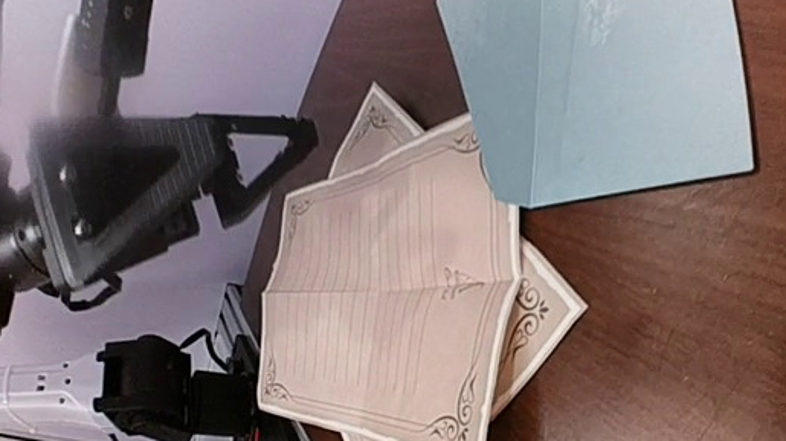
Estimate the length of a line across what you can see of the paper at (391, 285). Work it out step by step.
Actual span ~ 19.1 cm
Edges: (361, 436), (422, 137)
Span in the image = sqrt((422 - 361)**2 + (436 - 137)**2) = 305 px
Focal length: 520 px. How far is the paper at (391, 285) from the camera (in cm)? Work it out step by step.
Distance = focal length * actual span / span in the image = 520 * 19.1 / 305 = 32.6 cm
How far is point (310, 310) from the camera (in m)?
0.38
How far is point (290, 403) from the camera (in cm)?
36.7
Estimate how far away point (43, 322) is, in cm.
50.3
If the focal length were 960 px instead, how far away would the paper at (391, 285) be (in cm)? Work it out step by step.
Distance = focal length * actual span / span in the image = 960 * 19.1 / 305 = 60.1 cm
